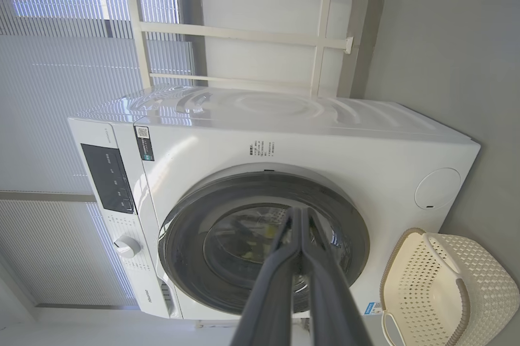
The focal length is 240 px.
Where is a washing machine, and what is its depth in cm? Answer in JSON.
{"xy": [206, 157], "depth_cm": 43.9}
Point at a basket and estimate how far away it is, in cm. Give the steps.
Pixel: (448, 287)
Edges: (380, 289), (517, 289)
Size in pixels = 517 − 380 = 137 px
Real size ≈ 28.9 cm
Distance = focal length × real size ÷ size in pixels = 240 × 28.9 ÷ 137 = 50.6 cm
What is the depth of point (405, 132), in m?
0.483
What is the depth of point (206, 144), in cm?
42.8
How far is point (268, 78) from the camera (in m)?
1.033
